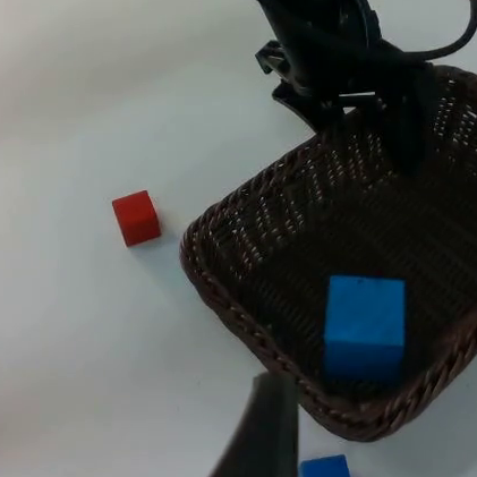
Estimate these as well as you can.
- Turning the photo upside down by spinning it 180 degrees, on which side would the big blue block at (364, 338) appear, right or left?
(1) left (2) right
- (1) left
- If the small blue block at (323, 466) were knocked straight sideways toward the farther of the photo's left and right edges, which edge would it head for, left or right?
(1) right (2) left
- (2) left
